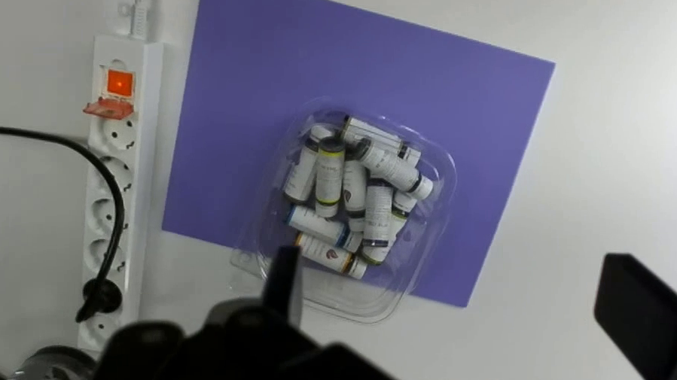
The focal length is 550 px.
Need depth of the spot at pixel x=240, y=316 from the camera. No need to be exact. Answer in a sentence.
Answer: The spot at pixel x=240, y=316 appears at a camera distance of 11 centimeters.
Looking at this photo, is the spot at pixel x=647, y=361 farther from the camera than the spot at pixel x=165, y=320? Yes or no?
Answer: no
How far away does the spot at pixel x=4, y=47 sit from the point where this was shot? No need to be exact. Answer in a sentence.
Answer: The distance between the lens and the spot at pixel x=4, y=47 is 52 centimeters.
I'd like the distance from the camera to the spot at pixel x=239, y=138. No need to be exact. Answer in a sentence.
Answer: The spot at pixel x=239, y=138 appears at a camera distance of 54 centimeters.
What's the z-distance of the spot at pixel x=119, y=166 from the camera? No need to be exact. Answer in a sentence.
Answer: From where the picture was taken, the spot at pixel x=119, y=166 is about 53 centimeters away.
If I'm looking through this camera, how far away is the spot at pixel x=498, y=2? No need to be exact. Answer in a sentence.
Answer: The camera depth at the spot at pixel x=498, y=2 is 49 centimeters.
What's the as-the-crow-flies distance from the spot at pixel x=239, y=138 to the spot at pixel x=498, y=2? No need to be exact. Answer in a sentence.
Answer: From the spot at pixel x=239, y=138 to the spot at pixel x=498, y=2 it is 27 centimeters.
